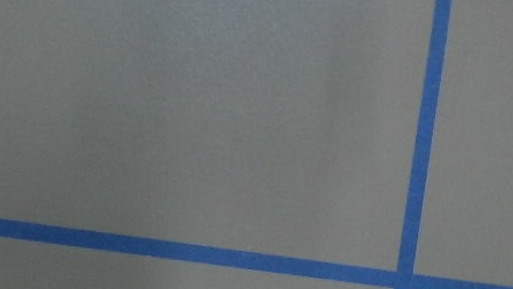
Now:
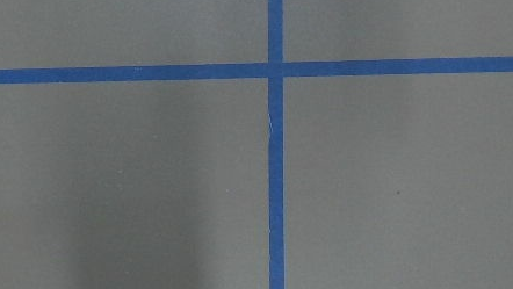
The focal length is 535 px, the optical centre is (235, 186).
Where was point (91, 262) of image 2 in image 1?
out of view
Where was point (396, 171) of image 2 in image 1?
out of view
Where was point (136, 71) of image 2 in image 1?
[243, 256]
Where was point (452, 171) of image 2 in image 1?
out of view
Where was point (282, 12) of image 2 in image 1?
[419, 216]
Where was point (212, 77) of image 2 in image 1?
[331, 277]
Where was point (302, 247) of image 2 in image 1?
out of view
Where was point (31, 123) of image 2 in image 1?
out of view
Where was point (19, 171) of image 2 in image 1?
out of view
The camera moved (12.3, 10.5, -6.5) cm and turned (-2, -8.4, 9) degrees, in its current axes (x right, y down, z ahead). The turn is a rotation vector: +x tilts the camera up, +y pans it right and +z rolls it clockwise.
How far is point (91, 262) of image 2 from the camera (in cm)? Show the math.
Match in image 1: out of view, so can't triangulate
Depth by eye ~ 37.6 cm
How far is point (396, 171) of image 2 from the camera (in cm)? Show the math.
Match in image 1: out of view, so can't triangulate
Depth by eye ~ 36.3 cm
